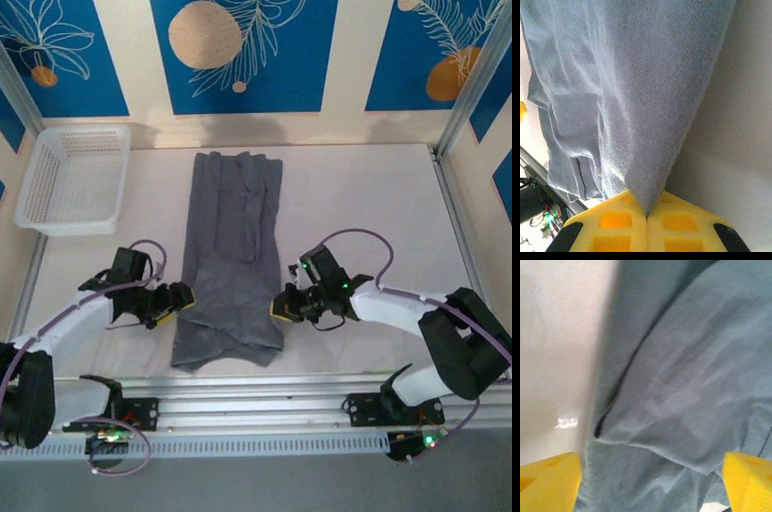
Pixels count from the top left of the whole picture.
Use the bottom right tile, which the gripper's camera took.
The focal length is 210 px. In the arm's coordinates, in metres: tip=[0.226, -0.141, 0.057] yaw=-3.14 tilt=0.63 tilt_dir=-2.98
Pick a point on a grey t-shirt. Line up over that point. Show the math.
Grey t-shirt: at (706, 380)
Going straight down, the gripper lands at: (625, 437)
Offset right in the picture: about 0.056 m
Offset up in the picture: about 0.022 m
Picture right, in the arm's axes = (cos(yaw), sin(yaw)) = (cos(-3.14), sin(-3.14)) = (-1.000, -0.002)
Picture up, in the arm's axes = (-sin(yaw), cos(yaw)) = (0.002, -1.000)
Move = offset right * picture right + offset up * picture up = 0.056 * (-1.000, -0.002) + 0.022 * (0.002, -1.000) = (-0.056, -0.022) m
New position = tip + move = (0.226, -0.141) + (-0.056, -0.022) = (0.170, -0.163) m
Distance to move = sqrt((-0.056)^2 + (-0.022)^2) = 0.060 m
Lined up before the move (within 0.02 m)? 0.060 >= 0.02, so no
